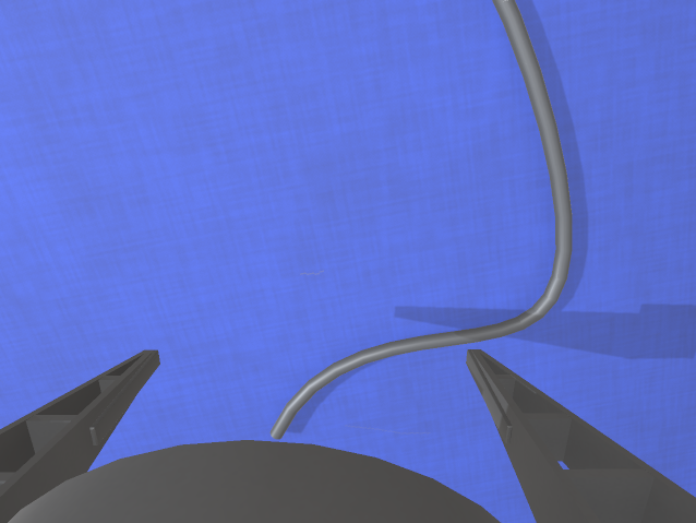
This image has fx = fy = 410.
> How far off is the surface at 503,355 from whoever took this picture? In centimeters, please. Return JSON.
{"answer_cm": 18.6}
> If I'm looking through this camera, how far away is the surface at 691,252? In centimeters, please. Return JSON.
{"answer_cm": 17.3}
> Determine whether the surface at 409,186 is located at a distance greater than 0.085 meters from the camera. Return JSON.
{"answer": true}
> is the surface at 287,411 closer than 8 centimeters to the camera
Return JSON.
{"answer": false}
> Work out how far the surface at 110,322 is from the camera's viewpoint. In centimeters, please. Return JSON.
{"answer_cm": 17.3}
